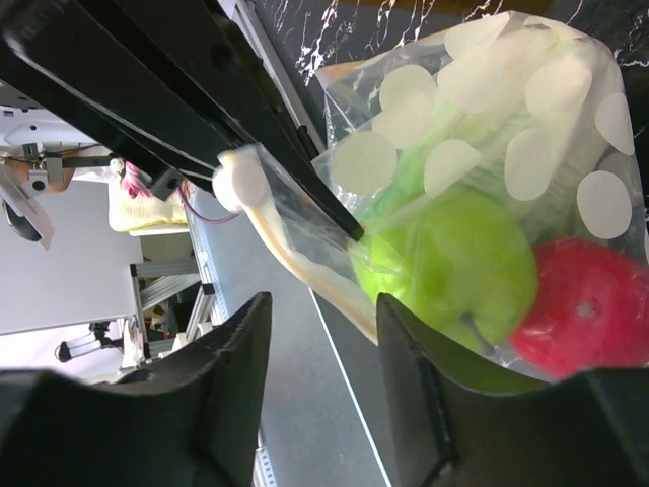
- sideways alignment to the red fruit near x=588, y=315: right: 11.2 cm
- the green apple near x=456, y=264 left-right offset from the fingertips: right: 5.4 cm
- forward gap from the jaw tips along the approach axis to the green apple near x=456, y=264: 1.8 cm
